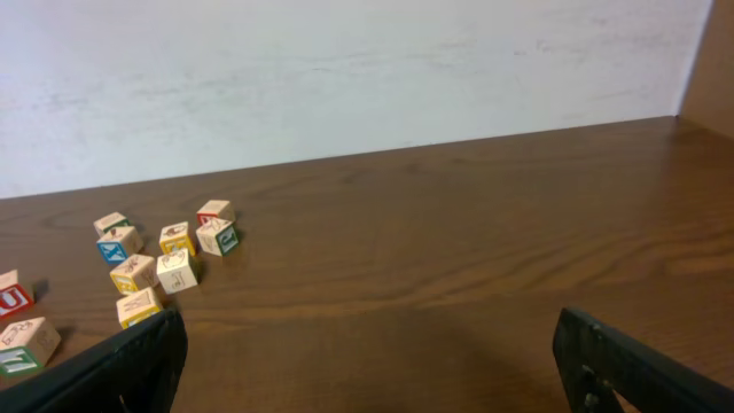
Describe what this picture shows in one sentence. Several small cubes with coloured sides lie scattered on the left of a dark brown surface in front of a pale wall, with two black gripper fingers at the bottom edge.
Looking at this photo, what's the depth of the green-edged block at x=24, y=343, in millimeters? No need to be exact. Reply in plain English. 293 mm or so.
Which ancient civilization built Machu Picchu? The Inca civilization built Machu Picchu.
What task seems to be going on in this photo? Picking up or sorting small blocks
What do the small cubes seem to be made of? Wood
